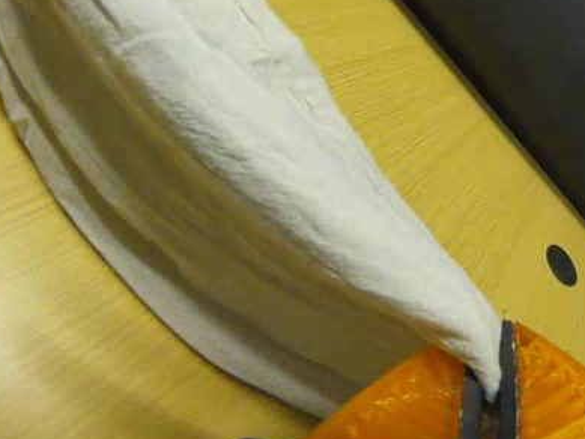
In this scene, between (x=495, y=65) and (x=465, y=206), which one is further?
(x=495, y=65)

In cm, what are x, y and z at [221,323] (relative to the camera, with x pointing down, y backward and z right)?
(5.1, -20.6, -3.4)

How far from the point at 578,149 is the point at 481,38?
0.679 ft

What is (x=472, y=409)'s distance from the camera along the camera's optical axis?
95mm

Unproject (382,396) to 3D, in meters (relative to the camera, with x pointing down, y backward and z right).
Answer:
(0.046, -0.103, 0.016)

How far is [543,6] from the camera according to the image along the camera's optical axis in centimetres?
45.2

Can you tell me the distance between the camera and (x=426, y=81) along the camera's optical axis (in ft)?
1.717

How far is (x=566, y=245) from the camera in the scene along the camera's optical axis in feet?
1.674

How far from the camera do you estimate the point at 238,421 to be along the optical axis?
22.2 centimetres

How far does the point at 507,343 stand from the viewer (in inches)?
4.69

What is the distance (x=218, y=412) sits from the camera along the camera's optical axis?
0.723 feet

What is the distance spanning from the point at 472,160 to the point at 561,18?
22.3cm

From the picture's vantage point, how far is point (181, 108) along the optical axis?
114 mm

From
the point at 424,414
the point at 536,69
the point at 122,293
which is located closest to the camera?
the point at 424,414

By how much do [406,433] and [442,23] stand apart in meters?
0.607

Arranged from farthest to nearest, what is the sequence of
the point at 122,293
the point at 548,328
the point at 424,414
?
the point at 548,328, the point at 122,293, the point at 424,414

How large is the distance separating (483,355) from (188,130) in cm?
9.4

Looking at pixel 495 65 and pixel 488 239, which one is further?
pixel 495 65

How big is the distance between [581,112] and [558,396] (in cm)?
52.5

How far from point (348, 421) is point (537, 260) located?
0.437 m

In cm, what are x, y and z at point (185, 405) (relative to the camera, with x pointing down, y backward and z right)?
(10.0, -21.5, -6.0)

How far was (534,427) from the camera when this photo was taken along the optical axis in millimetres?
84

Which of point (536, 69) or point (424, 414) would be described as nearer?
point (424, 414)
